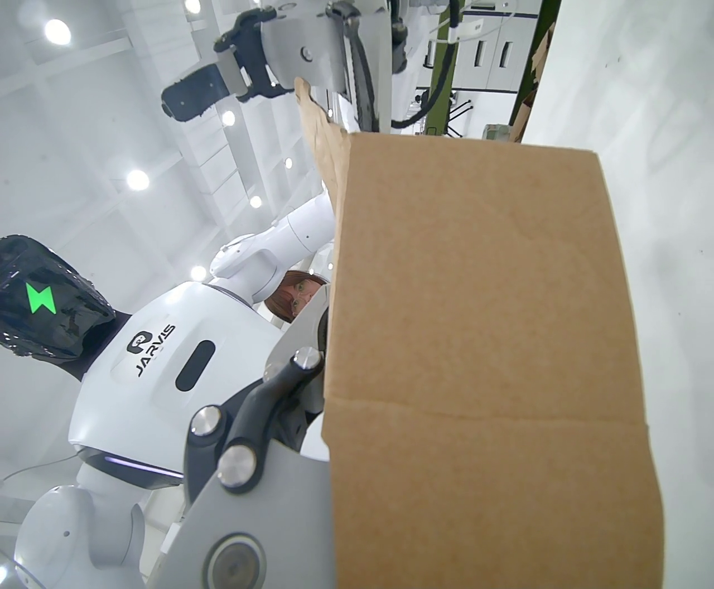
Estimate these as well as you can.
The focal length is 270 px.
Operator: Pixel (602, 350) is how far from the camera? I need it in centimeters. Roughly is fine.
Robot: Depth: 6 centimeters.
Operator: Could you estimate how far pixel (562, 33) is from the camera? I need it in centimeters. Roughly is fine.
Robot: Roughly 33 centimeters from the viewpoint.
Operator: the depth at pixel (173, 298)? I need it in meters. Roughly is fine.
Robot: It's 0.40 meters away.
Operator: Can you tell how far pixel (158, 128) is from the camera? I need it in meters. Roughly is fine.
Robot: Around 3.86 meters.
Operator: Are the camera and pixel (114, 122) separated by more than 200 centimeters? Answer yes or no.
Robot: Yes
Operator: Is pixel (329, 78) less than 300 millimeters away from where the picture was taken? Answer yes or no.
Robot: Yes
